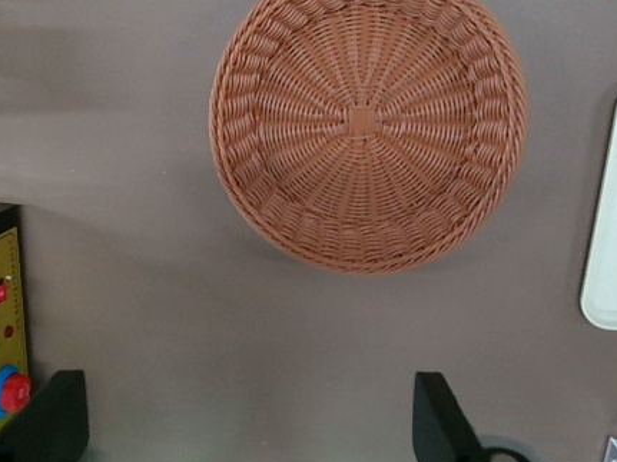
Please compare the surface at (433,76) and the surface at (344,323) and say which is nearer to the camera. The surface at (433,76)
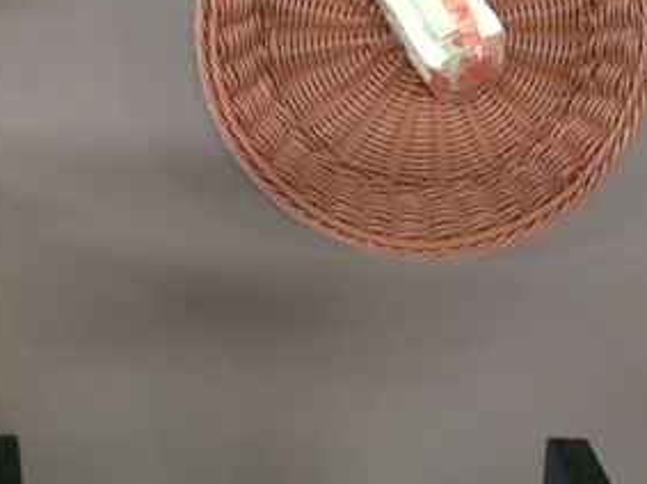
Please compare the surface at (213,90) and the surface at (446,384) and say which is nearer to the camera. The surface at (213,90)
